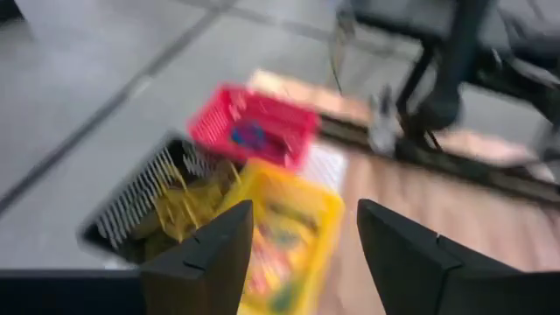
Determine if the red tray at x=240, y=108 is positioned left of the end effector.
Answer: yes
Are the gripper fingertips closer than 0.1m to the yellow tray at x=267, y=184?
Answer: no
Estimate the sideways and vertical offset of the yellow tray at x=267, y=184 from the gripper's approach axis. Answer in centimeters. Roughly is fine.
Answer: left: 3 and down: 9
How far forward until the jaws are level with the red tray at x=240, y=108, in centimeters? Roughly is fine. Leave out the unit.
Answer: 34
